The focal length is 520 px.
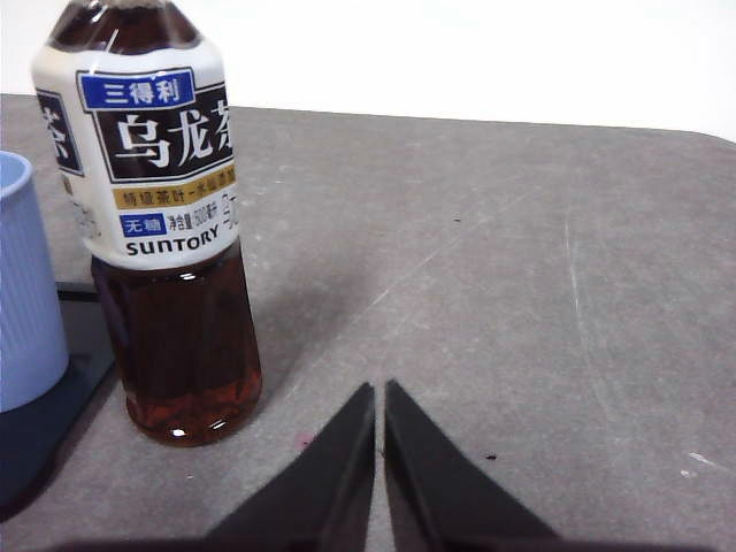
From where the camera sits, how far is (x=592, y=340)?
32.5 cm

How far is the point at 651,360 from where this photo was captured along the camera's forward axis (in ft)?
1.027

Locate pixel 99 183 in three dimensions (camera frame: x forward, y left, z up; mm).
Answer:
(171, 91, 30)

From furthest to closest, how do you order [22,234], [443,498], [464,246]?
[464,246] > [22,234] > [443,498]

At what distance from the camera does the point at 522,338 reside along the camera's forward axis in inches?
12.77

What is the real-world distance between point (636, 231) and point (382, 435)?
31.5 cm

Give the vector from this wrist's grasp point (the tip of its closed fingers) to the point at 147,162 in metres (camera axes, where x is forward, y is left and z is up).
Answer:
(0.046, 0.075, 0.066)

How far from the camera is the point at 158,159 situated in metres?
0.169

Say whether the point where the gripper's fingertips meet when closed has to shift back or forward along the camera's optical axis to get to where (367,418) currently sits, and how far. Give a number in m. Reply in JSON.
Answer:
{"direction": "back", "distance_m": 0.022}

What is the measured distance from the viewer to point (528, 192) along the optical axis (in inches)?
20.04

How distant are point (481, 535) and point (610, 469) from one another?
21.4 cm

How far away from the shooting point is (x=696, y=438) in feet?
0.867

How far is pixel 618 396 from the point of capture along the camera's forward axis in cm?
28.7

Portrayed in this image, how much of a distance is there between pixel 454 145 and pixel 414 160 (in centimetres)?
7.3

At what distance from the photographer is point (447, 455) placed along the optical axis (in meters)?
0.086

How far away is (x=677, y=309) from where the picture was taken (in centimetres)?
35.6

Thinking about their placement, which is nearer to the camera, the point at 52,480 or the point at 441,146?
the point at 52,480

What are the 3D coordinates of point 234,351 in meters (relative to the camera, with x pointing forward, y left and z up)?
(0.231, 0.064, -0.034)

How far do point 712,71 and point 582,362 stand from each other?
54.1cm

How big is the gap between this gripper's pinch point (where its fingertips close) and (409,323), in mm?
210

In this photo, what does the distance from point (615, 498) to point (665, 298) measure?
0.185 meters

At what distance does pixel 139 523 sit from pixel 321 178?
36.2 centimetres

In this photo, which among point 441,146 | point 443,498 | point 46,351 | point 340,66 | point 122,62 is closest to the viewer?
point 443,498

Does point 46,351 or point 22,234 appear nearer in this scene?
point 22,234

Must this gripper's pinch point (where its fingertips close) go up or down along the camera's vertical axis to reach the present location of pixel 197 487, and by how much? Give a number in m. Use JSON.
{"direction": "down", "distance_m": 0.064}

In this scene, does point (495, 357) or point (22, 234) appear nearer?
point (22, 234)

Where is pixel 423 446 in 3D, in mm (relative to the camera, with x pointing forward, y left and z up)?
(89, -8, -30)
